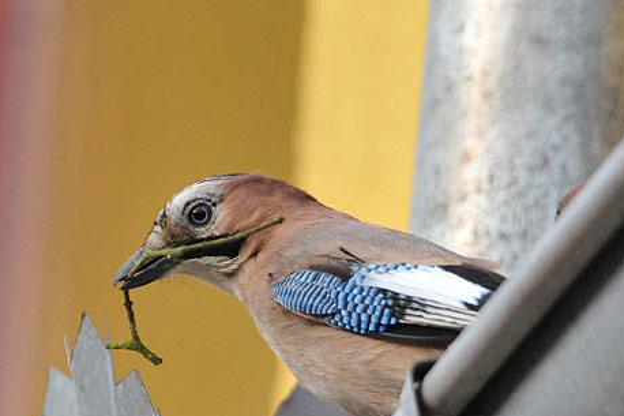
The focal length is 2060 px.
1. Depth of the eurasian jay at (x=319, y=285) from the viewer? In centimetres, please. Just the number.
68.3
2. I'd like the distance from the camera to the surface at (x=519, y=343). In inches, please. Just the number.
20.2
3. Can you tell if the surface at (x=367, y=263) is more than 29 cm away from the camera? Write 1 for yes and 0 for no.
1
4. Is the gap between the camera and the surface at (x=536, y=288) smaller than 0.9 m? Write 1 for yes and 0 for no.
1
